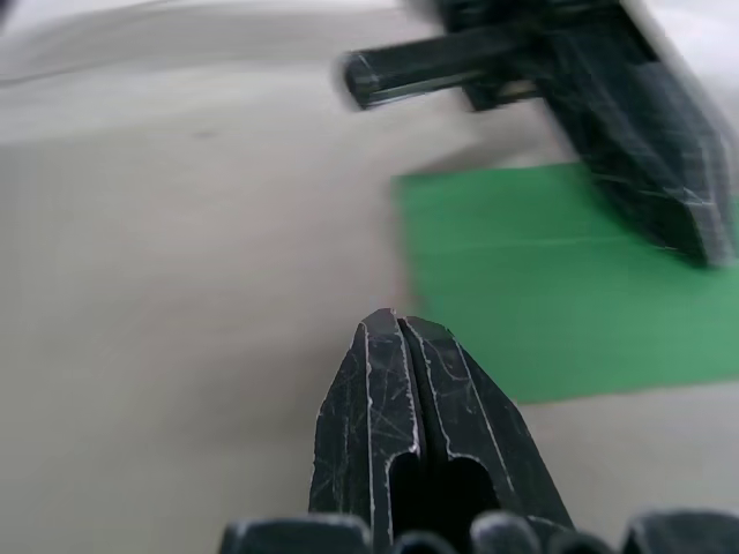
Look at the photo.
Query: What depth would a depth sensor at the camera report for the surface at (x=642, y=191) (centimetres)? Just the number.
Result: 10.7
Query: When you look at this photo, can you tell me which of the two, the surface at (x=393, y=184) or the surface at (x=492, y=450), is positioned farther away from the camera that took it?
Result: surface at (x=393, y=184)
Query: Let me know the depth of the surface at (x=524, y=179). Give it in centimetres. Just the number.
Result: 12.4
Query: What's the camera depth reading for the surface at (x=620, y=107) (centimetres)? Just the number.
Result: 10.5
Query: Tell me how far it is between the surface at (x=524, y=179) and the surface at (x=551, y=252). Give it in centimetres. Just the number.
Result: 2.6
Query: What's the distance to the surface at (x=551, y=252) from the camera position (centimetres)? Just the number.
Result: 10.8
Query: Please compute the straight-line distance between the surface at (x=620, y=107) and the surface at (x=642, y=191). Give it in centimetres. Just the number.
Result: 2.0
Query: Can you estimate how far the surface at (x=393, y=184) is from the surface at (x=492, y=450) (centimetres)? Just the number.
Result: 8.4
